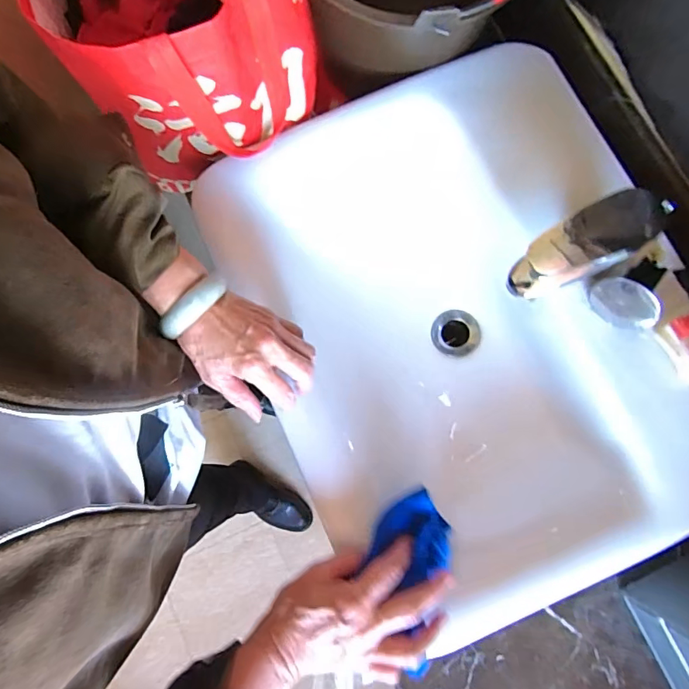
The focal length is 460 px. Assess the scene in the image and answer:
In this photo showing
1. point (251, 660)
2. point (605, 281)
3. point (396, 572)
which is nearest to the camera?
point (251, 660)

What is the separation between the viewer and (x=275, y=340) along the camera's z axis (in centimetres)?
37.9

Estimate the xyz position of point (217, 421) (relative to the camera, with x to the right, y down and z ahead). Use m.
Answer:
(-0.314, 0.190, 1.129)

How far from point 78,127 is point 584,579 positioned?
0.559m

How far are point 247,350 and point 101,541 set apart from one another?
17.6 centimetres

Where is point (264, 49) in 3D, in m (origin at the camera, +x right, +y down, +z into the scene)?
(-0.075, -0.275, 0.426)

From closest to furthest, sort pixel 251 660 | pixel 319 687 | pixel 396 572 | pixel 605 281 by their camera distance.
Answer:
pixel 251 660 → pixel 396 572 → pixel 605 281 → pixel 319 687

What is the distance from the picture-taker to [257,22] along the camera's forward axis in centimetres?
40.2

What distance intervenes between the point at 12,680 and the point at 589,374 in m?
0.505

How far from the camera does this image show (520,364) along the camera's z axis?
1.762 feet

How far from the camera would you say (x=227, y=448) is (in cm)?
111.6

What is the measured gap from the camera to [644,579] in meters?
0.501

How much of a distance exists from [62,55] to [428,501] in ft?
1.639

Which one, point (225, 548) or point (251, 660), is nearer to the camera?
point (251, 660)

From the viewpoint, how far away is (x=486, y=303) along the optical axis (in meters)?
0.567

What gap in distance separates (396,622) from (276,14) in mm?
530

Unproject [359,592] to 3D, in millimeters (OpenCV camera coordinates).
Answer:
(12, 198, 365)

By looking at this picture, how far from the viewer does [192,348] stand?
37.1 centimetres

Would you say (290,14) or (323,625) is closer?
(323,625)

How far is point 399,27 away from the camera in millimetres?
426

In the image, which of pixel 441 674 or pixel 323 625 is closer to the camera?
pixel 323 625

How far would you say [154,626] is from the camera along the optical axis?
1045 millimetres

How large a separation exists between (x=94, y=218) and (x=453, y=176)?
1.225ft
